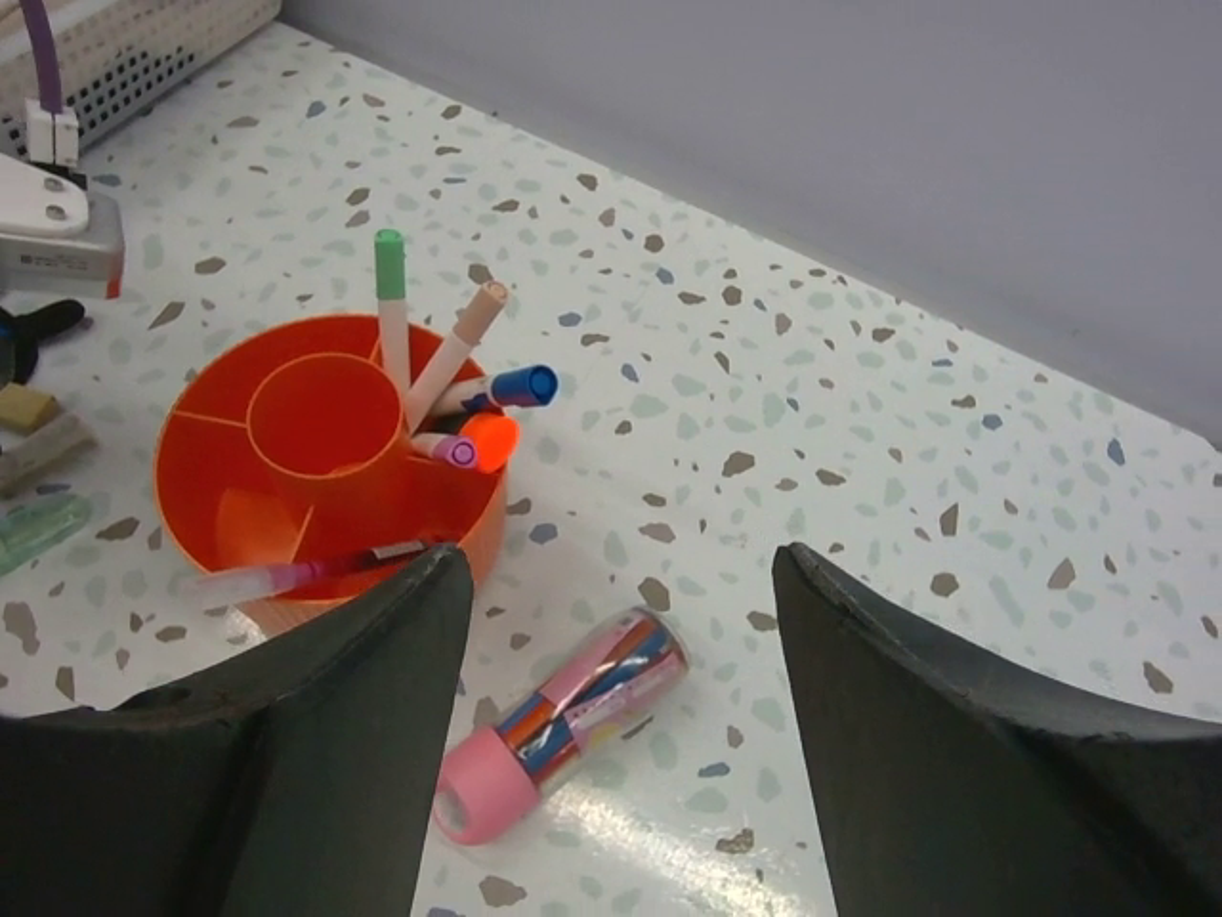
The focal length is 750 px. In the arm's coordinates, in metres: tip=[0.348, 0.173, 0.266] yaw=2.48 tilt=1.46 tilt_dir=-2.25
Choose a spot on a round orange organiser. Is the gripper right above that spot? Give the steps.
Round orange organiser: pixel (273, 409)
Spot straight below the gripper: (564, 779)
Gap right in the picture ≈ -0.133 m
Gap up in the picture ≈ 0.128 m
Picture right, in the arm's axes = (cos(yaw), sin(yaw)) = (cos(2.48), sin(2.48)) = (-0.789, 0.614)
Picture up, in the arm's axes = (-sin(yaw), cos(yaw)) = (-0.614, -0.789)
Move = gap right × picture right + gap up × picture up = -0.133 × (-0.789, 0.614) + 0.128 × (-0.614, -0.789) = (0.026, -0.183) m
Goal = tip + move = (0.348, 0.173) + (0.026, -0.183) = (0.374, -0.010) m
Length of the move = √(0.026² + (-0.183)²) = 0.185 m
Lined up (within 0.02 m)? 0.185 ≥ 0.02, so no
